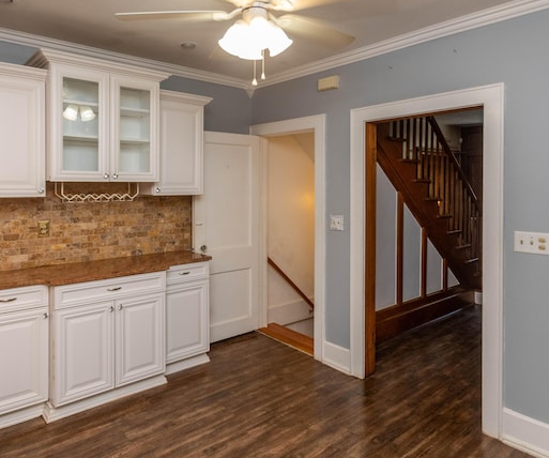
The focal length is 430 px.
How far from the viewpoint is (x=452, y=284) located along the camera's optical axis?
5.51 m

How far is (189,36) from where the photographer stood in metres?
3.13

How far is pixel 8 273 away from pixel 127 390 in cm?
118

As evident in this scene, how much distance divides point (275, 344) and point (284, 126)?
6.90 ft

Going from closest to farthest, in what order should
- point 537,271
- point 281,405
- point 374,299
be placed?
point 537,271
point 281,405
point 374,299

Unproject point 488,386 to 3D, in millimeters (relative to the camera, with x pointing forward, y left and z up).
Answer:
(2678, -1329, -982)

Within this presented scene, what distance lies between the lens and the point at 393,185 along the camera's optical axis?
455cm

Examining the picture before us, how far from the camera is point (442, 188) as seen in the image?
5.25 metres

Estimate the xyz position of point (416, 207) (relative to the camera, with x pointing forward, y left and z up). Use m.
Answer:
(4.78, -1.55, 0.24)

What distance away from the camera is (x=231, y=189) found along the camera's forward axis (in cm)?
431

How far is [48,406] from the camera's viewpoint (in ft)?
9.24

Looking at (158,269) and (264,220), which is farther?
(264,220)

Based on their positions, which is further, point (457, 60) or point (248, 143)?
point (248, 143)

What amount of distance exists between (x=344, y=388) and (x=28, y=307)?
7.56 ft

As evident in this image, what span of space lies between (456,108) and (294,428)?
2.29 metres

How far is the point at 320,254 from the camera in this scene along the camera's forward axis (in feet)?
12.4

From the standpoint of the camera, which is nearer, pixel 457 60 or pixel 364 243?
pixel 457 60

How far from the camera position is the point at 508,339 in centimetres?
261

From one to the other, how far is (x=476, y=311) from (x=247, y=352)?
306cm

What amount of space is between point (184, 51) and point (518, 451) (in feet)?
11.8

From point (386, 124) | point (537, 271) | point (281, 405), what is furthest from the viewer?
point (386, 124)

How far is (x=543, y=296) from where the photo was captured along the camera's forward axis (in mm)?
2474

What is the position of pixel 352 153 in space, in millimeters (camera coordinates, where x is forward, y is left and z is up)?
(3489, -621, 599)
